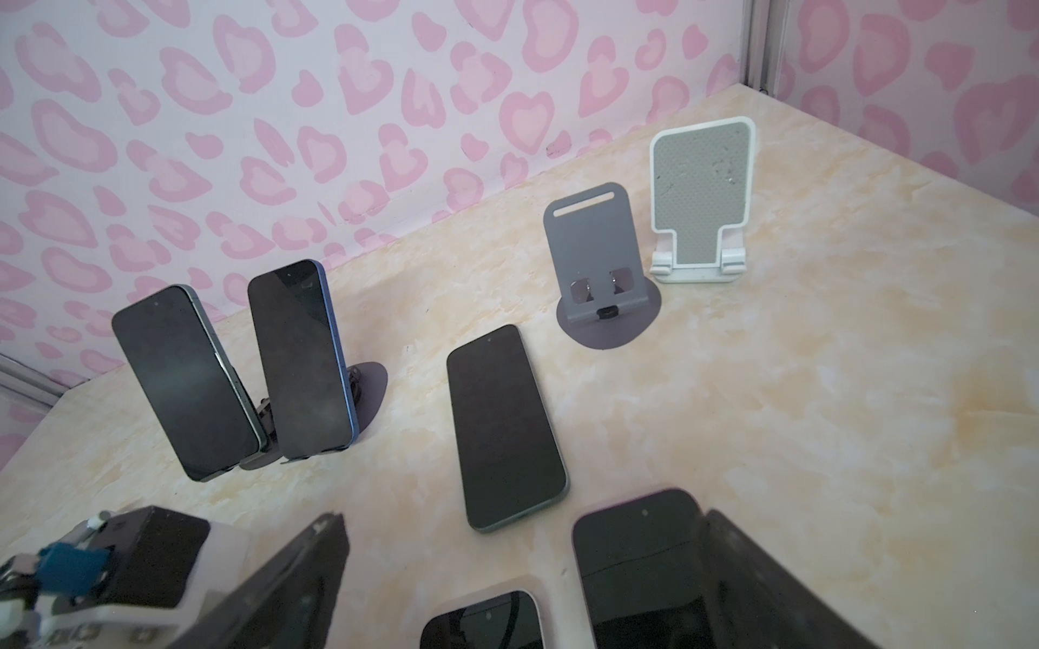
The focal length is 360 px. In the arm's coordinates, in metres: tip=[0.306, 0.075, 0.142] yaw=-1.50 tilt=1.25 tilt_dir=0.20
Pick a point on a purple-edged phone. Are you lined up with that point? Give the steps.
Purple-edged phone: at (642, 567)
Where the gripper would land if it went straight down: (604, 609)
Offset right in the picture ≈ 0.022 m
Offset up in the picture ≈ 0.015 m
Picture right, in the arm's axes = (cos(yaw), sin(yaw)) = (cos(-1.50), sin(-1.50)) = (0.071, -0.997)
Picture up, in the arm's axes = (-sin(yaw), cos(yaw)) = (0.997, 0.071)
Move = offset right × picture right + offset up × picture up = 0.022 × (0.071, -0.997) + 0.015 × (0.997, 0.071) = (0.017, -0.021) m
Goal = tip + move = (0.306, 0.075) + (0.017, -0.021) = (0.323, 0.054) m
Length of the move = √(0.017² + (-0.021)²) = 0.027 m
Lined up (within 0.02 m)? 0.027 ≥ 0.02, so no
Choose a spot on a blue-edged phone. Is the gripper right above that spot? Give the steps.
Blue-edged phone: at (301, 360)
Where the gripper would land if it went straight down: (604, 609)
Offset right in the picture ≈ -0.207 m
Offset up in the picture ≈ 0.159 m
Picture right, in the arm's axes = (cos(yaw), sin(yaw)) = (cos(-1.50), sin(-1.50)) = (0.071, -0.997)
Picture up, in the arm's axes = (-sin(yaw), cos(yaw)) = (0.997, 0.071)
Move = offset right × picture right + offset up × picture up = -0.207 × (0.071, -0.997) + 0.159 × (0.997, 0.071) = (0.144, 0.218) m
Goal = tip + move = (0.306, 0.075) + (0.144, 0.218) = (0.450, 0.293) m
Length of the move = √(0.144² + 0.218²) = 0.261 m
Lined up (within 0.02 m)? 0.261 ≥ 0.02, so no
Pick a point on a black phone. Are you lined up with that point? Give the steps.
Black phone: at (185, 382)
Where the gripper would land if it went straight down: (604, 609)
Offset right in the picture ≈ -0.303 m
Offset up in the picture ≈ 0.149 m
Picture right, in the arm's axes = (cos(yaw), sin(yaw)) = (cos(-1.50), sin(-1.50)) = (0.071, -0.997)
Picture up, in the arm's axes = (-sin(yaw), cos(yaw)) = (0.997, 0.071)
Move = offset right × picture right + offset up × picture up = -0.303 × (0.071, -0.997) + 0.149 × (0.997, 0.071) = (0.127, 0.313) m
Goal = tip + move = (0.306, 0.075) + (0.127, 0.313) = (0.433, 0.388) m
Length of the move = √(0.127² + 0.313²) = 0.338 m
Lined up (within 0.02 m)? 0.338 ≥ 0.02, so no
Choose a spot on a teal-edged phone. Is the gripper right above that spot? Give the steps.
Teal-edged phone: at (506, 426)
Where the gripper would land if it went straight down: (604, 609)
Offset right in the picture ≈ -0.052 m
Offset up in the picture ≈ 0.104 m
Picture right, in the arm's axes = (cos(yaw), sin(yaw)) = (cos(-1.50), sin(-1.50)) = (0.071, -0.997)
Picture up, in the arm's axes = (-sin(yaw), cos(yaw)) = (0.997, 0.071)
Move = offset right × picture right + offset up × picture up = -0.052 × (0.071, -0.997) + 0.104 × (0.997, 0.071) = (0.100, 0.059) m
Goal = tip + move = (0.306, 0.075) + (0.100, 0.059) = (0.406, 0.134) m
Length of the move = √(0.100² + 0.059²) = 0.116 m
Lined up (within 0.02 m)? 0.116 ≥ 0.02, so no
